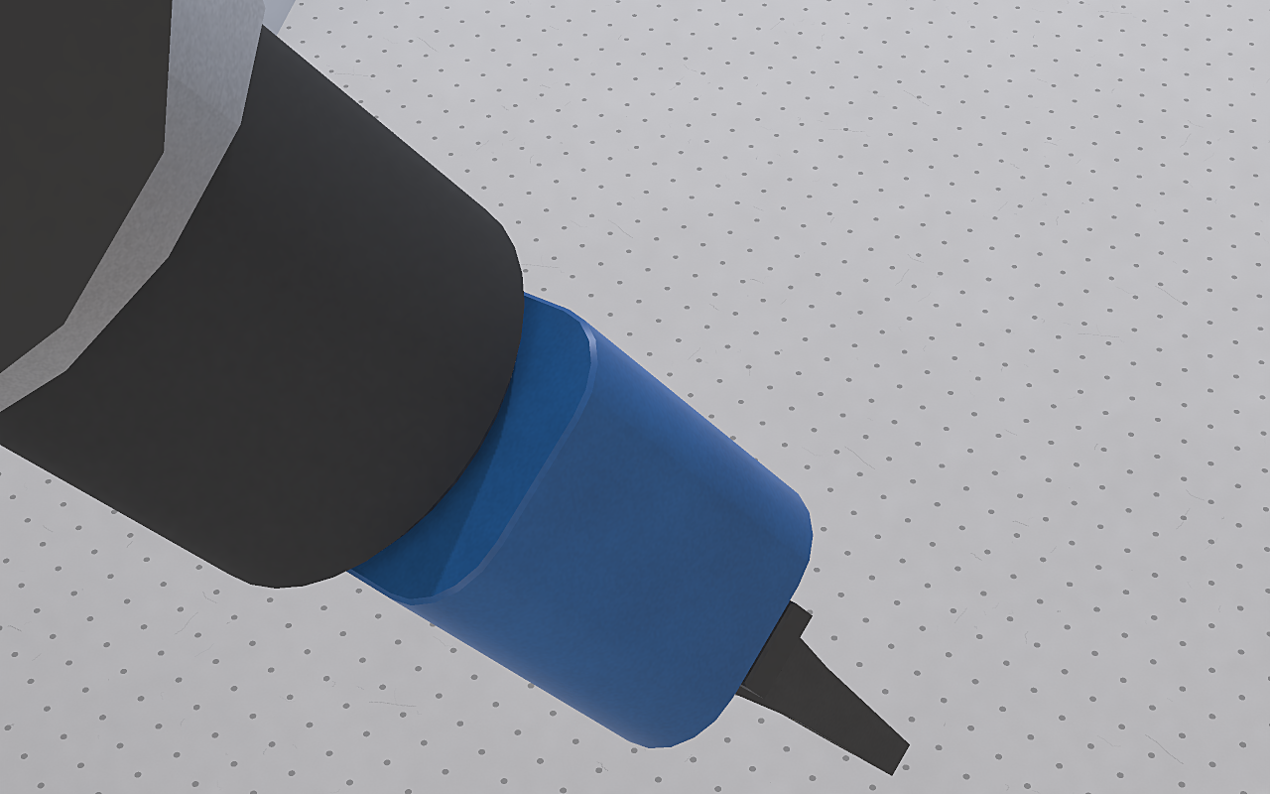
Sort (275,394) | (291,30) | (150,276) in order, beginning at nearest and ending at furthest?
1. (150,276)
2. (275,394)
3. (291,30)

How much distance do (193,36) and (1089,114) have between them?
72.2cm

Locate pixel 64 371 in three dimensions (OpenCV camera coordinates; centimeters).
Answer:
(-7.0, -0.3, 25.6)

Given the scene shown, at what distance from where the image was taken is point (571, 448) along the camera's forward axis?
0.29 meters

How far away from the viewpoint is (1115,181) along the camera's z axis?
88.5 cm

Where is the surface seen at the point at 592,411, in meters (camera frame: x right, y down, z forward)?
(-0.006, 0.002, 0.289)

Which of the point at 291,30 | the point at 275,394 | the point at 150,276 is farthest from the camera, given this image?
the point at 291,30

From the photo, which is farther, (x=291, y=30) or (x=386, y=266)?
(x=291, y=30)

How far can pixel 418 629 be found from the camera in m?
0.71

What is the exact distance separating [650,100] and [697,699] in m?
0.63

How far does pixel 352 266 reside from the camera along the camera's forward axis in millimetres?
272

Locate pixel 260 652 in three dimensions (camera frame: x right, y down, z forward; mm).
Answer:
(-126, 86, 708)

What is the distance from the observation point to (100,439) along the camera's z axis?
0.27 meters

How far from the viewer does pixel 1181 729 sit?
68.4 centimetres

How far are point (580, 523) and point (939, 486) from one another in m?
0.48

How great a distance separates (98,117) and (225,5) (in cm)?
4.1

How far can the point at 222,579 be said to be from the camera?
2.399 feet

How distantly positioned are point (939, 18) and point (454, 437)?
0.72 meters

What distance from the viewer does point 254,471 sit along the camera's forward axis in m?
0.28

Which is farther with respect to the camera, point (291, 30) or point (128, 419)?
point (291, 30)

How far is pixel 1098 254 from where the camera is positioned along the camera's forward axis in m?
0.85

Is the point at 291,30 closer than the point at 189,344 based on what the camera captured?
No

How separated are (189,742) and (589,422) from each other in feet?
1.41
